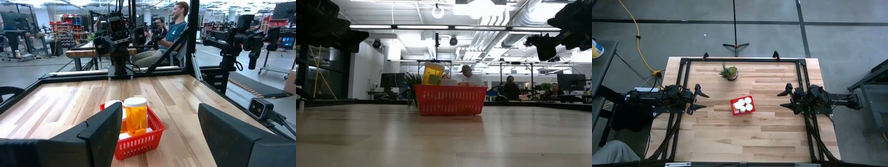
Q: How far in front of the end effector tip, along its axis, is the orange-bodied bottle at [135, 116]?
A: About 14.9 cm.
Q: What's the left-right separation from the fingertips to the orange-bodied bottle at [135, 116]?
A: 3.7 cm to the left.
